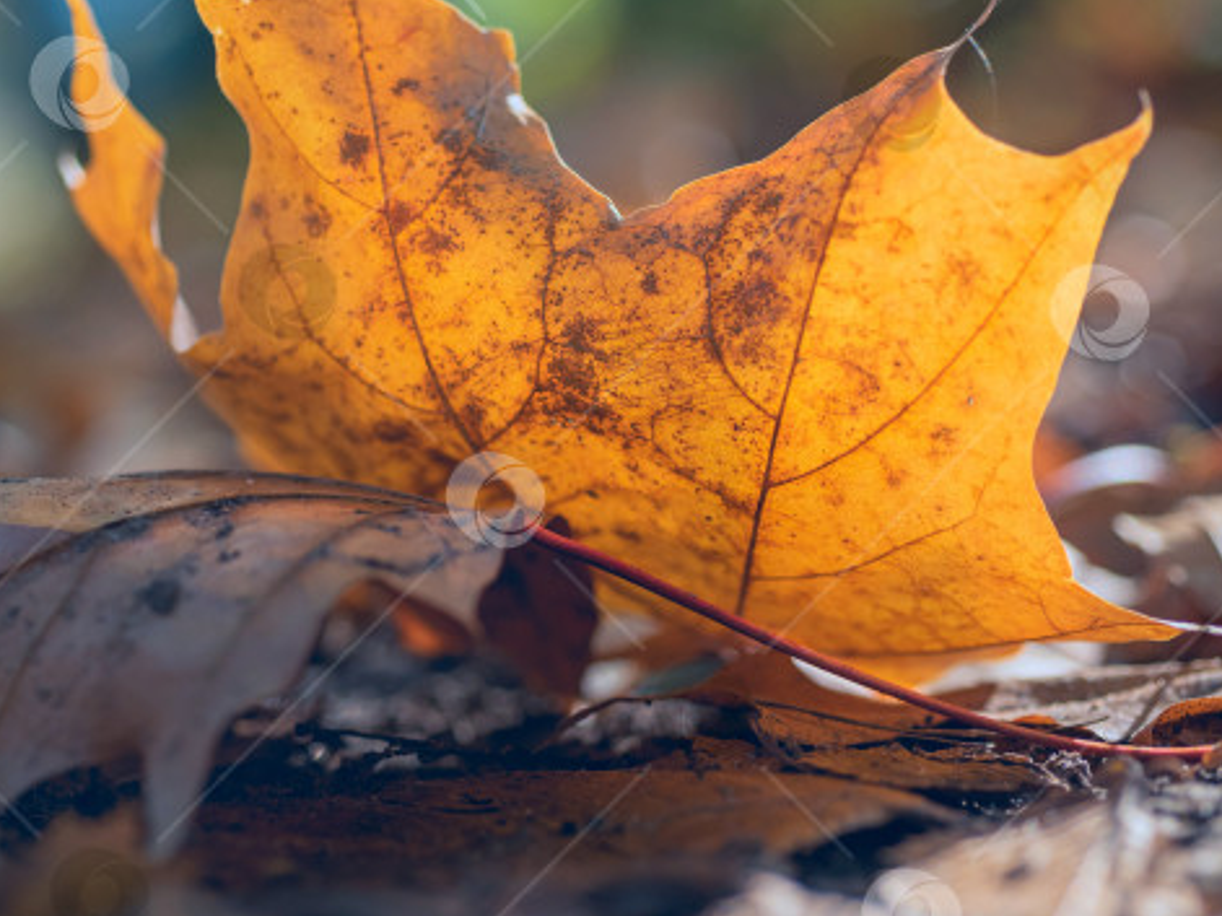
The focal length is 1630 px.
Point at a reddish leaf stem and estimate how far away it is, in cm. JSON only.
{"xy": [839, 662], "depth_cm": 16.4}
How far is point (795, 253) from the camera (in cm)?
15.9
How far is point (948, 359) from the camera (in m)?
0.16
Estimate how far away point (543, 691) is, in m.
0.19
